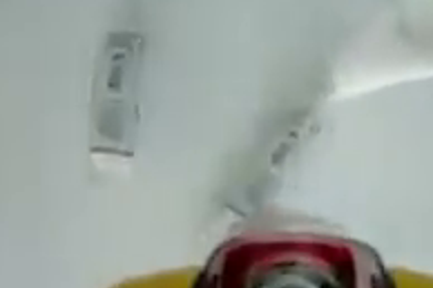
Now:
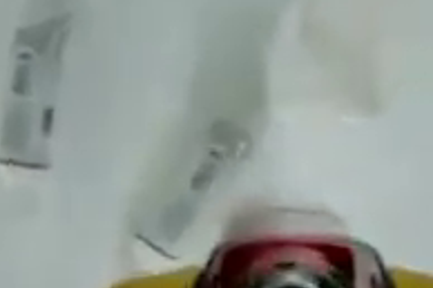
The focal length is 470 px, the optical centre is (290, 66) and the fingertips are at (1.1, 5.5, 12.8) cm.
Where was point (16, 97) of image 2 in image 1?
[112, 93]
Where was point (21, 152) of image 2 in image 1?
[118, 143]
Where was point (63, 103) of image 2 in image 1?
[146, 103]
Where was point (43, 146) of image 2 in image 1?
[134, 139]
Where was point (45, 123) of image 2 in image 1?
[135, 120]
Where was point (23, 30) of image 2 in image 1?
[113, 34]
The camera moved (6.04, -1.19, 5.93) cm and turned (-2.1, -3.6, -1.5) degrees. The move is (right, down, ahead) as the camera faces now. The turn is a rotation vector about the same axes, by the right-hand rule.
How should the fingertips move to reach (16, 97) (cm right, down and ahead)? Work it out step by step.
Match in image 1: (112, 93)
Lens distortion: too large to triangulate
Estimated depth ≈ 24.0 cm
Right of the camera ≈ -16.0 cm
Down from the camera ≈ 1.8 cm
Offset = (right, down, depth) - fingertips = (-16.0, 1.8, 24.0) - (1.1, 5.5, 12.8) = (-17.1, -3.7, 11.2) cm
Between the fingers? no
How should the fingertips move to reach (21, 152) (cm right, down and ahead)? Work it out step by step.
Match in image 1: (118, 143)
Lens distortion: too large to triangulate
Estimated depth ≈ 23.6 cm
Right of the camera ≈ -15.6 cm
Down from the camera ≈ 5.0 cm
Offset = (right, down, depth) - fingertips = (-15.6, 5.0, 23.6) - (1.1, 5.5, 12.8) = (-16.7, -0.5, 10.8) cm
Between the fingers? no
